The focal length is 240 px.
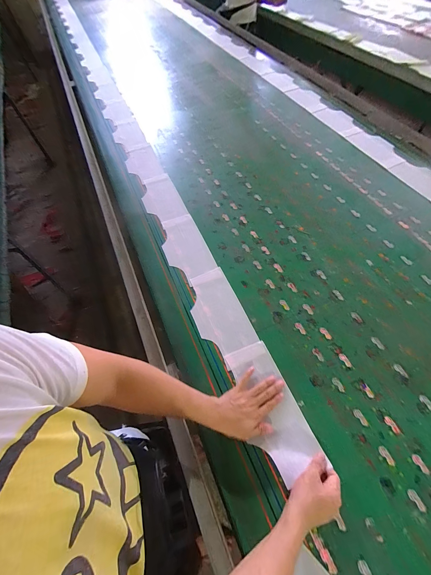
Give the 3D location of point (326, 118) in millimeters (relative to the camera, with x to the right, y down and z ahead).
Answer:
(540, -820, 1176)

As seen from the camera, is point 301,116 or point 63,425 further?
point 301,116

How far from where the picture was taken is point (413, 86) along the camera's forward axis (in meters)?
1.386

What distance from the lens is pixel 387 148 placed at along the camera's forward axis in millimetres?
1025

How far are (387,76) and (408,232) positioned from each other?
139.3 cm

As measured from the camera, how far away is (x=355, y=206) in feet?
2.844

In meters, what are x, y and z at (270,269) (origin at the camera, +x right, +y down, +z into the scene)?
(0.170, -0.054, 0.743)

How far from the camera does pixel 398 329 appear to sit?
62.8 cm

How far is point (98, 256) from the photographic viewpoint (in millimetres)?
2107

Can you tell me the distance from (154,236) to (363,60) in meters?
1.934

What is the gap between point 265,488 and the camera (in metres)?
0.481

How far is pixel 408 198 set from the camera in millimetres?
863

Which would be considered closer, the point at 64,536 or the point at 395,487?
the point at 64,536

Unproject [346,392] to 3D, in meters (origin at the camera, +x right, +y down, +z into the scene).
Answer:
(0.301, 0.240, 0.556)

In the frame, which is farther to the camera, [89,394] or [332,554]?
[332,554]

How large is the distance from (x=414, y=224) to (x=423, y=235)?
51 millimetres

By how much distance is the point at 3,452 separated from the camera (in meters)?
0.194

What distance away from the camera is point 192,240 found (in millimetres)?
832

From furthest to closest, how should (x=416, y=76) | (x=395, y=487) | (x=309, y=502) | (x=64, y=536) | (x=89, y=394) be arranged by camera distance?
(x=416, y=76), (x=395, y=487), (x=309, y=502), (x=89, y=394), (x=64, y=536)

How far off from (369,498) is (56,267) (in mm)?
2293

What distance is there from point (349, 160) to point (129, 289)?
39.83 inches

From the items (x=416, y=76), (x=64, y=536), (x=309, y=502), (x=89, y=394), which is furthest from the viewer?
(x=416, y=76)

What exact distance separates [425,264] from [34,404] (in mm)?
957
